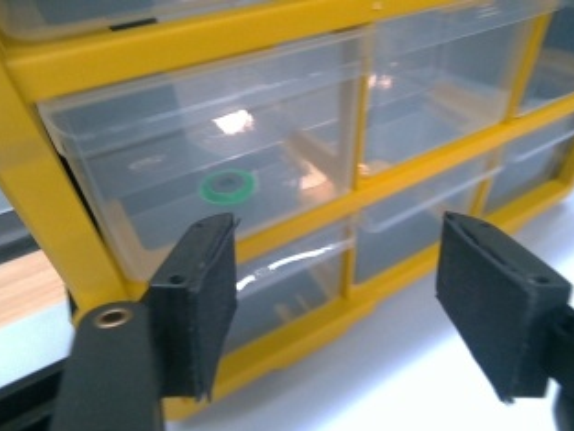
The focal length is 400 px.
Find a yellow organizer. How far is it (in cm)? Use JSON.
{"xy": [334, 118], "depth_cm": 17.2}
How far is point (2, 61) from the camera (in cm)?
9.7
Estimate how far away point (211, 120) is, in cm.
13.9
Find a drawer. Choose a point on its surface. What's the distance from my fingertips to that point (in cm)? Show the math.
Where the fingertips would meet: at (329, 246), depth ≈ 11.4 cm
Drawer: at (191, 143), depth ≈ 14.0 cm
Forward = object depth - fingertip depth = 14.0 - 11.4 = 2.6 cm
Right of the fingertips ≈ -4.6 cm
Down from the fingertips ≈ -3.4 cm
Total distance = √(forward² + right² + down²) = √(2.6² + (-4.6)² + (-3.4)²) = 6.3 cm
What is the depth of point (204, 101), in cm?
13.0
